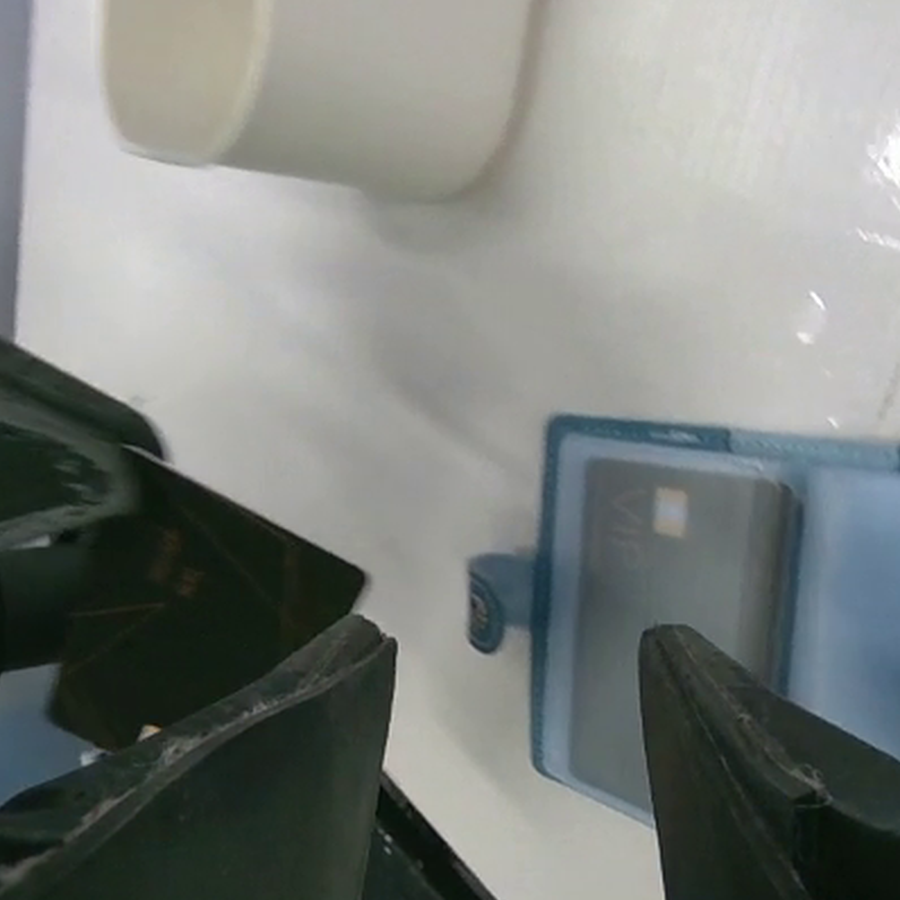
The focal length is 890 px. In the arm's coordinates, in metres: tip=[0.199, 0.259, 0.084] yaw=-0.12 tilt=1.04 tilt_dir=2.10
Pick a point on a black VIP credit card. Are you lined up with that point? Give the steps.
Black VIP credit card: pixel (686, 546)
Going straight down, the gripper lands at: (749, 586)
Offset right in the picture ~ -0.019 m
Offset up in the picture ~ 0.007 m
Picture right, in the arm's axes = (cos(yaw), sin(yaw)) = (cos(-0.12), sin(-0.12)) = (0.993, -0.120)
Picture up, in the arm's axes = (-sin(yaw), cos(yaw)) = (0.120, 0.993)
Move = offset right * picture right + offset up * picture up = -0.019 * (0.993, -0.120) + 0.007 * (0.120, 0.993) = (-0.018, 0.009) m
Target = tip + move = (0.199, 0.259) + (-0.018, 0.009) = (0.181, 0.268) m
Distance to move = sqrt((-0.018)**2 + 0.009**2) = 0.02012 m
Lined up (within 0.02 m)? 0.02012 >= 0.02, so no
